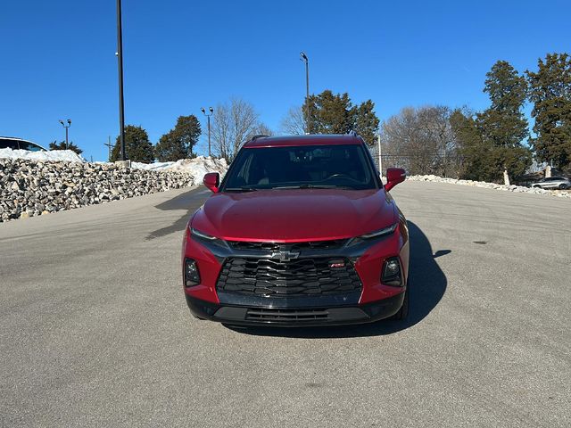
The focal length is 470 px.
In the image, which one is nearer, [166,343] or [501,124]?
[166,343]

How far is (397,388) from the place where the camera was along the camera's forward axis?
3102 millimetres

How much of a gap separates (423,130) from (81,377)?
5903 centimetres

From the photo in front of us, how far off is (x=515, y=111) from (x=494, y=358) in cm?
5516

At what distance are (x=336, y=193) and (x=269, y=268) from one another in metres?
1.26

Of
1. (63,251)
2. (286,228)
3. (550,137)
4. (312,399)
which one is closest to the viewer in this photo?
(312,399)

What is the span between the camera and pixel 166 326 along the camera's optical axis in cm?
429

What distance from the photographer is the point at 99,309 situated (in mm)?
4836

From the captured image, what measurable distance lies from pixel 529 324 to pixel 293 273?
2.30 m

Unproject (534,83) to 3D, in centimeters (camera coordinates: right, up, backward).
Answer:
(2677, 1403, -5003)

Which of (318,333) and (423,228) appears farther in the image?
(423,228)

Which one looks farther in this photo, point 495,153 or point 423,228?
point 495,153

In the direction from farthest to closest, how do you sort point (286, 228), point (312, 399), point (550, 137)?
point (550, 137)
point (286, 228)
point (312, 399)

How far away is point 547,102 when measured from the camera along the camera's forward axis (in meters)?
47.1

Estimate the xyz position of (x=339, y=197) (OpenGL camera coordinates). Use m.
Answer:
(0.49, 0.15, -4.25)

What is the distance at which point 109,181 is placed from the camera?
64.0ft

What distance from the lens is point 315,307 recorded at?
3.42 metres

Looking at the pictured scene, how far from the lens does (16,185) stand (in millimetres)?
15789

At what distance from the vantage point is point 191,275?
380cm

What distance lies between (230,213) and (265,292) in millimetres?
841

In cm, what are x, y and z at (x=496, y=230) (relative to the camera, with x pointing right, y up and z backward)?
(407, -32, -900)

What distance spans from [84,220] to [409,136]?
51.6 metres

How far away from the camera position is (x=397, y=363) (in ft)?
11.3
